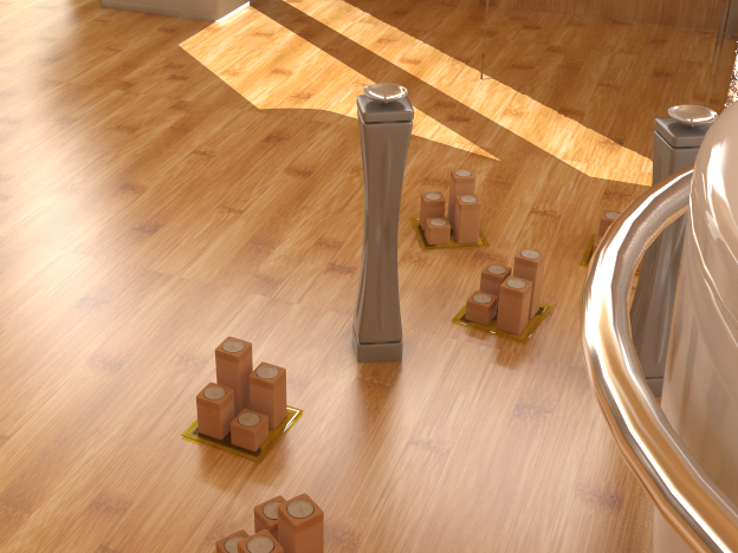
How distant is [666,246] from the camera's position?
1.62 m

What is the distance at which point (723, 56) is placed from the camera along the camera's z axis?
7.30ft

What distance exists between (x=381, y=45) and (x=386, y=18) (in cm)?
28

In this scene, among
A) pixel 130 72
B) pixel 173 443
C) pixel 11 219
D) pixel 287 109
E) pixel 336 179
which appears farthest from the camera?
pixel 130 72

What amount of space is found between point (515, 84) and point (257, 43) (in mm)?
835

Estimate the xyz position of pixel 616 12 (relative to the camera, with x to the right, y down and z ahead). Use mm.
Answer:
(708, -760, 3065)

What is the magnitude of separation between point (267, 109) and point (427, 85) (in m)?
0.47

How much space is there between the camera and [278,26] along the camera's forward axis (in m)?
3.41

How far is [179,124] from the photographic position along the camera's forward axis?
269 cm

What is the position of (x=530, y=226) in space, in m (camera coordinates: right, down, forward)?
(0.34, -0.11, 2.25)

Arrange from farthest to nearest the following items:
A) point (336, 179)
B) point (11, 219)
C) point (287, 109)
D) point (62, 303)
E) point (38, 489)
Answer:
1. point (287, 109)
2. point (336, 179)
3. point (11, 219)
4. point (62, 303)
5. point (38, 489)

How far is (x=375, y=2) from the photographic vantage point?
12.0 feet

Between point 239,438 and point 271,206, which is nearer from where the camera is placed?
point 239,438

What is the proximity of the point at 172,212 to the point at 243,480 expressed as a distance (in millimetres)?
883

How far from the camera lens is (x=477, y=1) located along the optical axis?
363 centimetres

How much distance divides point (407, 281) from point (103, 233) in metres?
0.66

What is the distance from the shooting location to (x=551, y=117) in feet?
9.09

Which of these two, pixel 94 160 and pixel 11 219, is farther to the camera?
pixel 94 160

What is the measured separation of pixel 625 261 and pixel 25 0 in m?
3.20

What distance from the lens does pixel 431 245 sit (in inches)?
85.3

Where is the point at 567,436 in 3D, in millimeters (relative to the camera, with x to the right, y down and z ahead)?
(304, 247, 1658)

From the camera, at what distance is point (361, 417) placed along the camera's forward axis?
168cm

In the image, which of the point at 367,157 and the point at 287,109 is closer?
the point at 367,157
